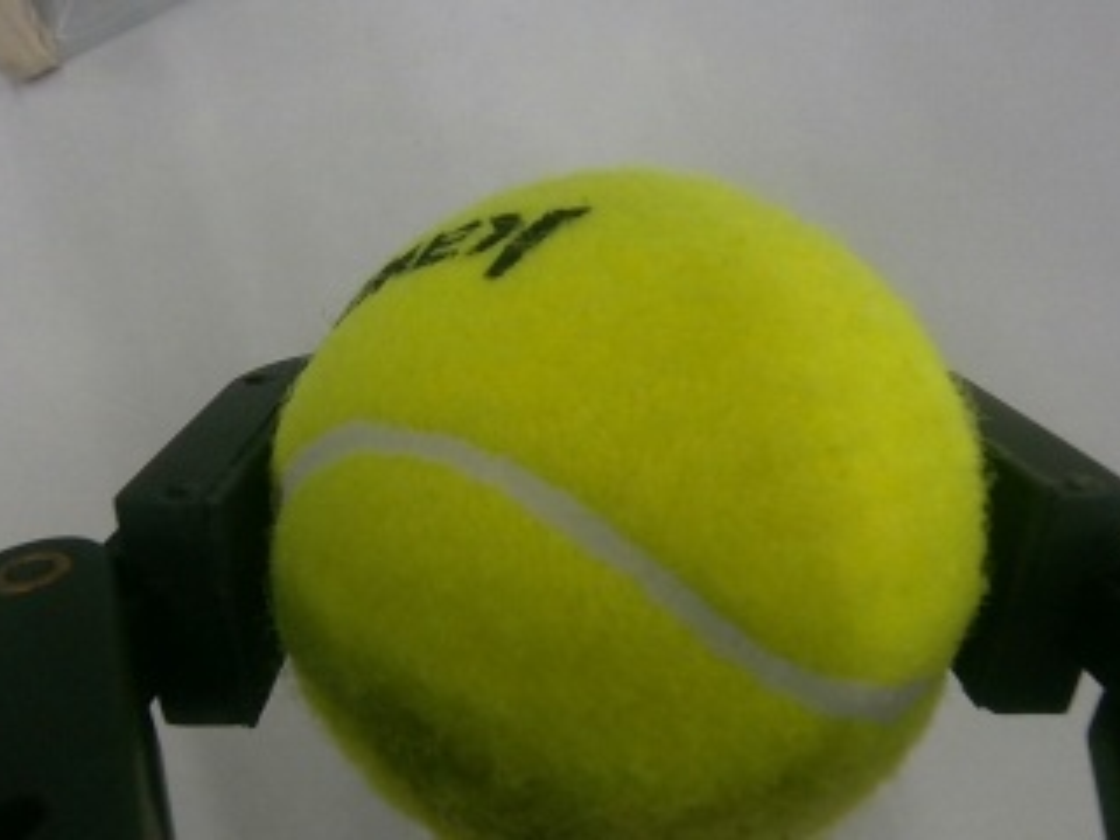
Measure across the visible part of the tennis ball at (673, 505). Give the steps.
Physical size ≈ 6.3 cm
Endpoints: (281, 505), (981, 505)
Size in the image = 981 - 281 = 700 px
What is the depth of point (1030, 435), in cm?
8.2
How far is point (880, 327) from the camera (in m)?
0.065
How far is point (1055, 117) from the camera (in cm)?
14.0
